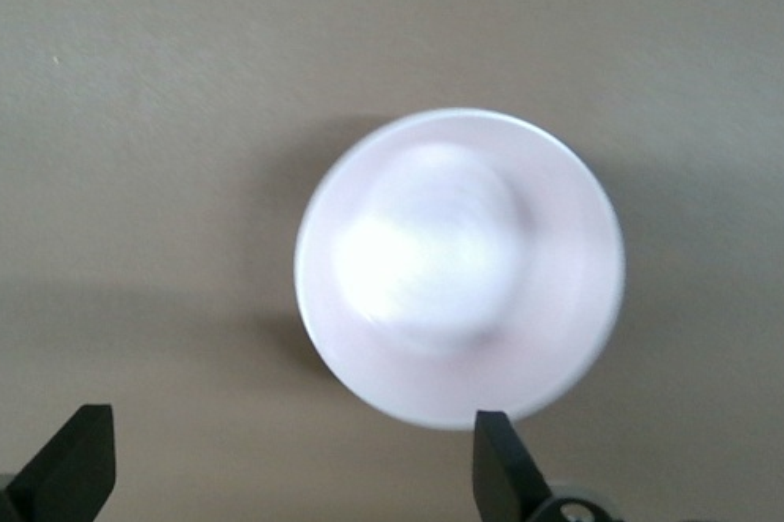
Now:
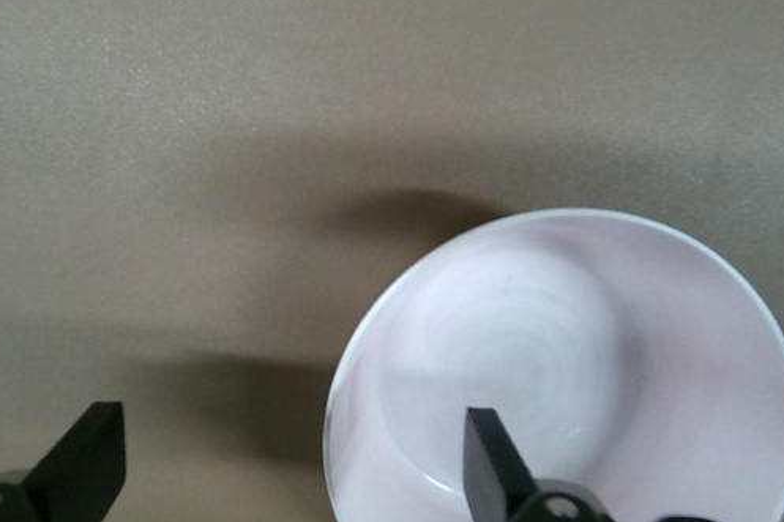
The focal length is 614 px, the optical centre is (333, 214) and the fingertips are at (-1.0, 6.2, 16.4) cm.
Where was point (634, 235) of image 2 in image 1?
[509, 134]
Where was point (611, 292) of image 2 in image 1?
[504, 181]
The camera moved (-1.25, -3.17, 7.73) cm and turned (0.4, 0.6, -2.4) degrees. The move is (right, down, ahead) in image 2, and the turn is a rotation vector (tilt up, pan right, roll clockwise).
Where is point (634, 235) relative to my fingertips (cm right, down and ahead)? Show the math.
Match in image 1: (509, 134)
Lens distortion: small
With the camera's turn undone = (509, 134) rotated by (-0.4, -0.6, 2.4) degrees = (505, 146)
Disparity in x = 505 − 634 = -129 px
Pixels from centre = 505 − 333 = 172 px
Depth = (focal length × move right − pixels from centre × move ahead) ÷ disparity = (614 × (-1.25) − 172 × 7.73) ÷ (-129) = (-767.5 − 1329.56) ÷ (-129) = -2097.06 ÷ (-129) = 16.3 cm
Right of the camera = (x − centre x) × depth ÷ focal length = (634 − 333) × 16.3 ÷ 614 = 8.0 cm
Down from the camera = (y − centre y) × depth ÷ focal length = (235 − 214) × 16.3 ÷ 614 = 0.6 cm
From the fingertips = (right, down, depth) − fingertips = (8.0, 0.6, 16.3) − (-1.0, 6.2, 16.4) = (9.0, -5.6, -0.1) cm
Between the fingers? no
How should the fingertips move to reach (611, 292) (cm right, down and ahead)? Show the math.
Match in image 1: (504, 181)
Lens distortion: small
With the camera's turn undone = (504, 181) rotated by (-0.4, -0.6, 2.4) degrees = (498, 192)
Disparity in x = 498 − 611 = -113 px
Pixels from centre = 498 − 333 = 165 px
Depth = (focal length × move right − pixels from centre × move ahead) ÷ disparity = (614 × (-1.25) − 165 × 7.73) ÷ (-113) = (-767.5 − 1275.45) ÷ (-113) = -2042.95 ÷ (-113) = 18.1 cm
Right of the camera = (x − centre x) × depth ÷ focal length = (611 − 333) × 18.1 ÷ 614 = 8.2 cm
Down from the camera = (y − centre y) × depth ÷ focal length = (292 − 214) × 18.1 ÷ 614 = 2.3 cm
From the fingertips = (right, down, depth) − fingertips = (8.2, 2.3, 18.1) − (-1.0, 6.2, 16.4) = (9.2, -3.9, 1.7) cm
Between the fingers? no
